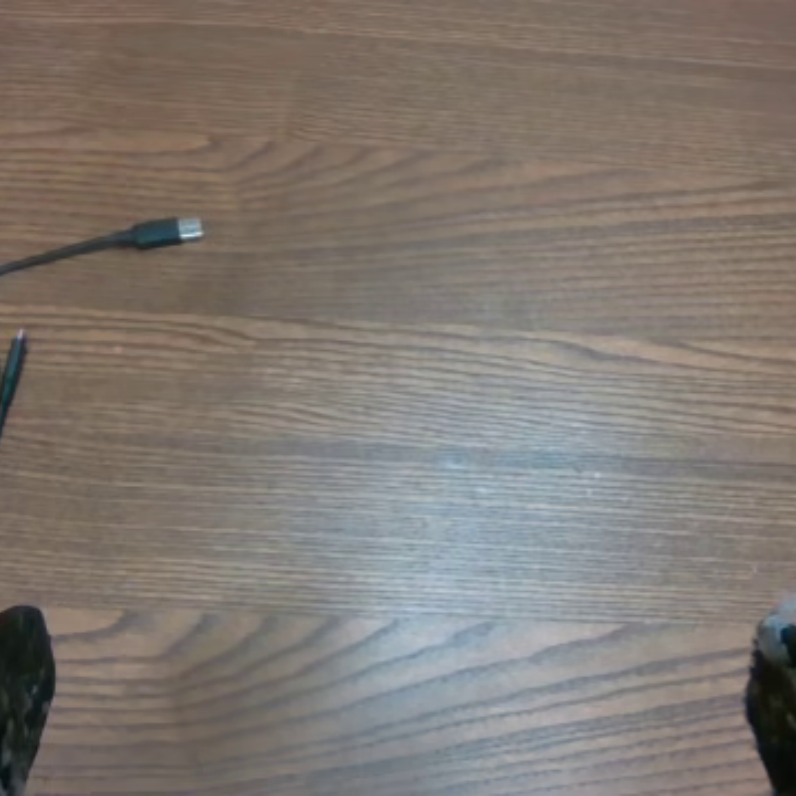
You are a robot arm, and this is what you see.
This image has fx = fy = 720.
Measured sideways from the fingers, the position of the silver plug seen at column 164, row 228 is fourteen centimetres left.
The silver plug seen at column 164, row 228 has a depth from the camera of forty-one centimetres.
